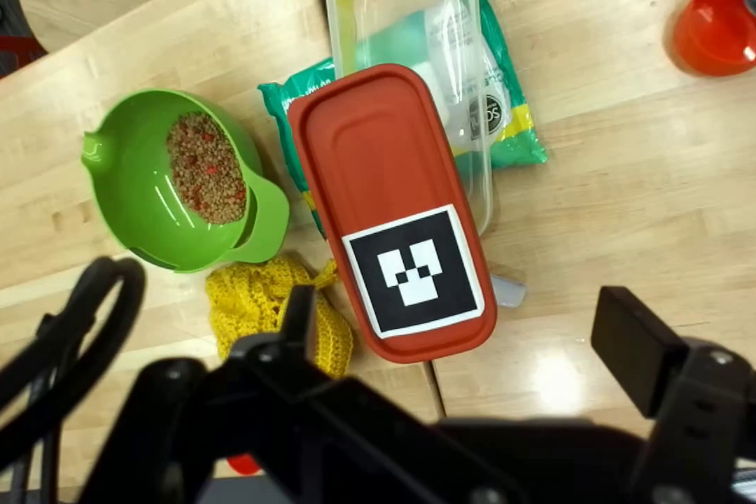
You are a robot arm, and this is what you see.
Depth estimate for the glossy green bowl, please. Measured from the camera, the glossy green bowl is 58.5 centimeters away.
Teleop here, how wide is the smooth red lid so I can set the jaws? The smooth red lid is roughly 11.5 centimeters across.
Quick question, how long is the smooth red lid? From one end to the other, the smooth red lid is roughly 23.5 centimeters.
